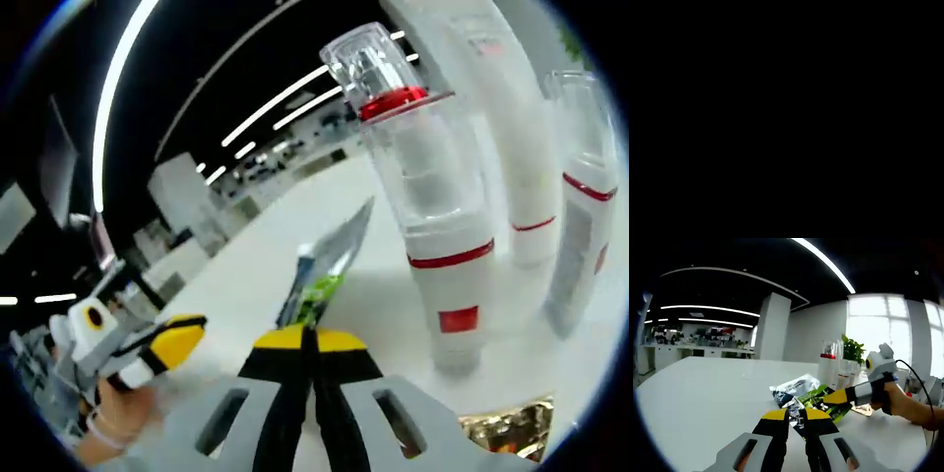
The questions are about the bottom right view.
### Estimate how far from the lens the bottles located at (829, 362) is. Roughly is fine.
0.3 meters.

### Depth of the potted plant located at (853, 348) from the viewer?
Options: 0.5 meters | 0.8 meters
0.8 meters

### Is pixel (780, 303) farther from the camera than pixel (745, 362)?
Options: Yes | No
Yes

### If I'm looking through this camera, how far away is pixel (790, 337)?
Options: 1.2 meters | 6.9 meters | 2.1 meters | 3.8 meters
3.8 meters

